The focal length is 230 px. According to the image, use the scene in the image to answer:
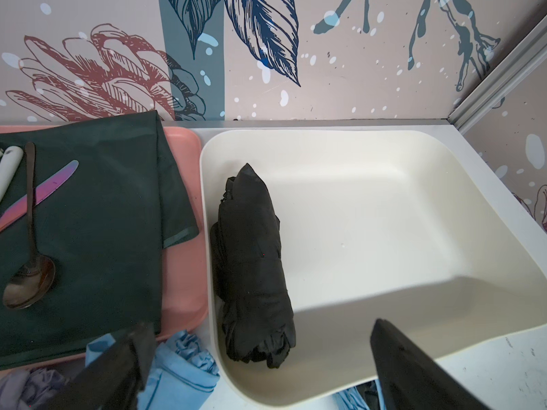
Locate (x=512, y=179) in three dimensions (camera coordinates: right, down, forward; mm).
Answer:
(515, -51, 519)

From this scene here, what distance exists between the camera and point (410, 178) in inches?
16.06

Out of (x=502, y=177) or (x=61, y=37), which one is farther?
(x=502, y=177)

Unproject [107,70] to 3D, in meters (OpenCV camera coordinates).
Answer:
(-0.241, -0.183, 0.320)

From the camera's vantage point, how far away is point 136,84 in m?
0.344

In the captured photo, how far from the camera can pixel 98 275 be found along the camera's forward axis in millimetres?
227

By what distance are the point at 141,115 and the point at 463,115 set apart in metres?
0.699

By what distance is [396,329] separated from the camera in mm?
89

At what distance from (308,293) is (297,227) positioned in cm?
8.1

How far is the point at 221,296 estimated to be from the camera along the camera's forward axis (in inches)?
8.85

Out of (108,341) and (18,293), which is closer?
(108,341)

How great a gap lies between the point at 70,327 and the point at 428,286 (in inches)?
15.93

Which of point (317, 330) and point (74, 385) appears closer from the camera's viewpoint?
point (74, 385)

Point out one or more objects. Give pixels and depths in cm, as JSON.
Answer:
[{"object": "iridescent knife", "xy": [45, 188], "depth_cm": 25.9}, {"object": "dark green cloth", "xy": [99, 213], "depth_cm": 25.6}, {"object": "folded black umbrella", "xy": [251, 262], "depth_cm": 21.4}, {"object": "pink tray", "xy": [184, 142], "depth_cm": 34.9}, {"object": "cream-white storage box", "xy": [330, 133], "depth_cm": 31.9}]

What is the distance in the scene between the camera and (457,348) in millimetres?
205

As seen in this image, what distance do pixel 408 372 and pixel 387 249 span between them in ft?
0.915

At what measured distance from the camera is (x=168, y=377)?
0.163 meters

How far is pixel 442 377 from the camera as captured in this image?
0.222 ft
